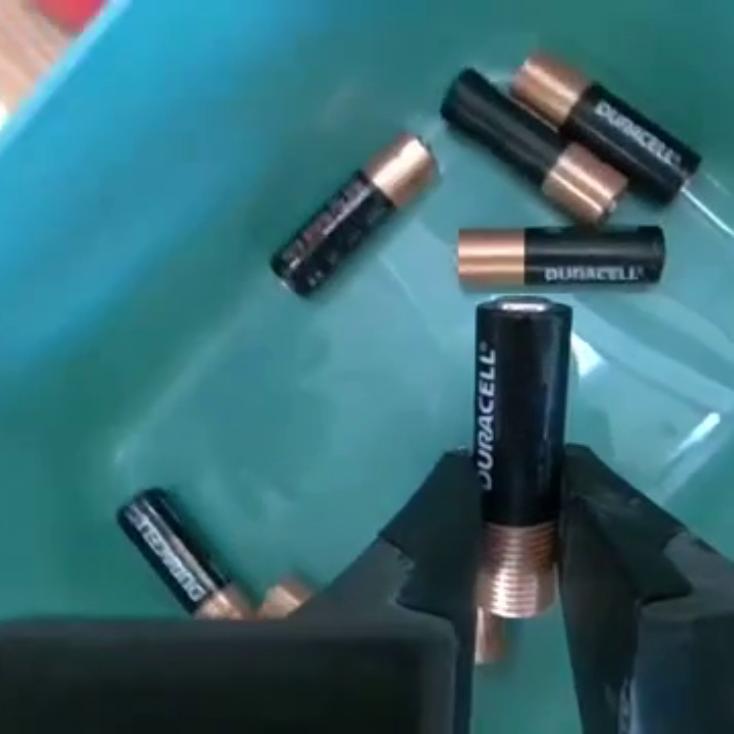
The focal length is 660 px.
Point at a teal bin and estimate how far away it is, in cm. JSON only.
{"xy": [80, 357], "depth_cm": 15.4}
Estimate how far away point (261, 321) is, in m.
0.18
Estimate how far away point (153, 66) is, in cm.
11.4
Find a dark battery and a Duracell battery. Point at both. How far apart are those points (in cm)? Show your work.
Dark battery: at (541, 255), depth: about 15.5 cm
Duracell battery: at (559, 166), depth: about 15.7 cm
Difference across the image: about 2.2 cm
Depth difference = 15.7 - 15.5 = 0.2 cm
Total distance = sqrt(difference across the image^2 + depth difference^2) = sqrt(2.2^2 + 0.2^2) = 2.2 cm
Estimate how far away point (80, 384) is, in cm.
16.1
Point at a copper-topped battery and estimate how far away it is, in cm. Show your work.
Pixel: (592, 115)
Opposite edges: (522, 68), (686, 182)
Size in the image = sqrt((686 - 522)^2 + (182 - 68)^2) = 200 px
Real size: about 4.7 cm
Depth = focal length * real size / size in the image = 660 * 4.7 / 200 = 15.5 cm
